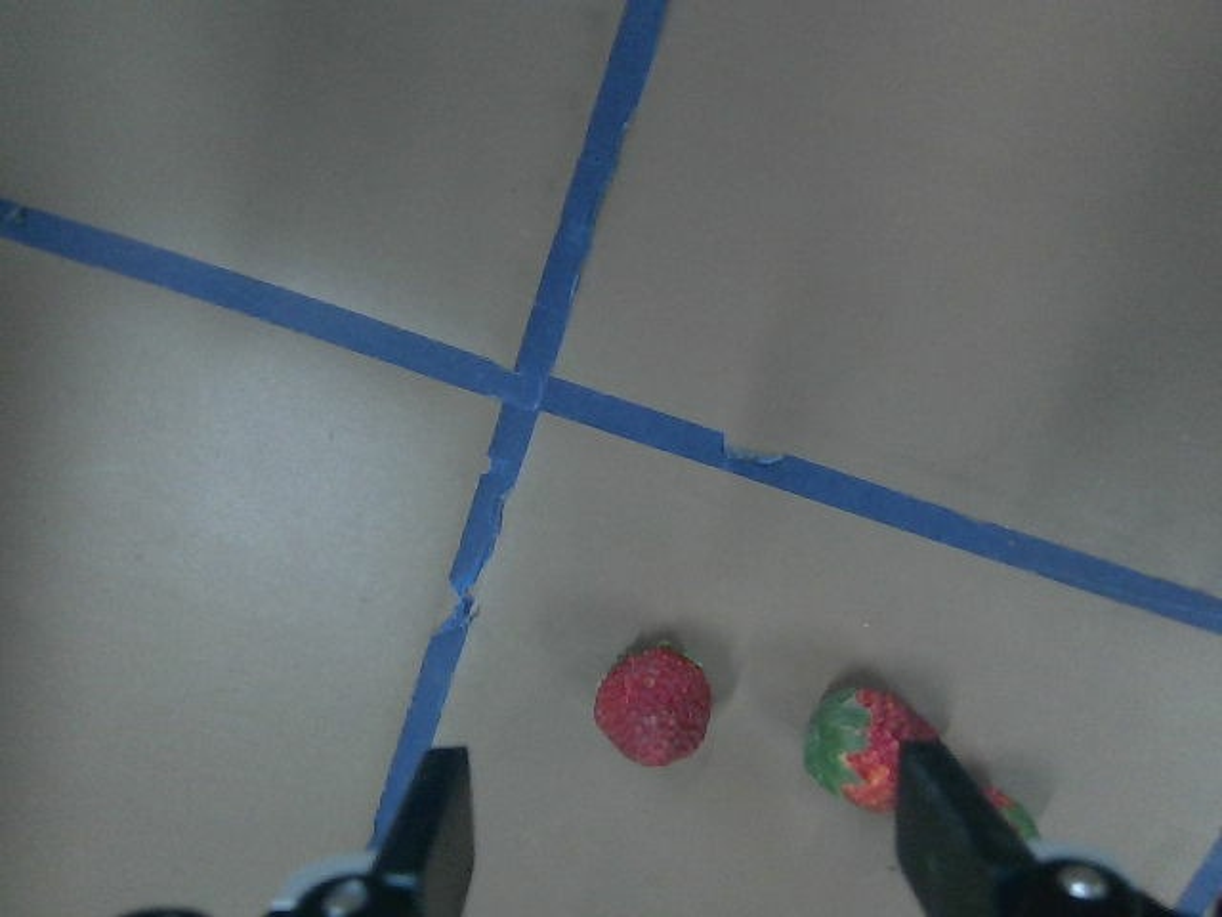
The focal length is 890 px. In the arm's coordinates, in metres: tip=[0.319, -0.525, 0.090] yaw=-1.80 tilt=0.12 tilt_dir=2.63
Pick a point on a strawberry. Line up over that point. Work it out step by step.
Strawberry: at (655, 698)
Going straight down, the gripper lands at: (670, 597)
Offset right in the picture ≈ -0.005 m
Offset up in the picture ≈ -0.019 m
Picture right, in the arm's axes = (cos(yaw), sin(yaw)) = (cos(-1.80), sin(-1.80)) = (-0.227, -0.974)
Picture up, in the arm's axes = (-sin(yaw), cos(yaw)) = (0.974, -0.227)
Move = offset right × picture right + offset up × picture up = -0.005 × (-0.227, -0.974) + (-0.019) × (0.974, -0.227) = (-0.017, 0.009) m
Goal = tip + move = (0.319, -0.525) + (-0.017, 0.009) = (0.302, -0.516) m
Length of the move = √((-0.017)² + 0.009²) = 0.019 m
Lined up to begin with (within 0.02 m)? 0.019 < 0.02, so yes
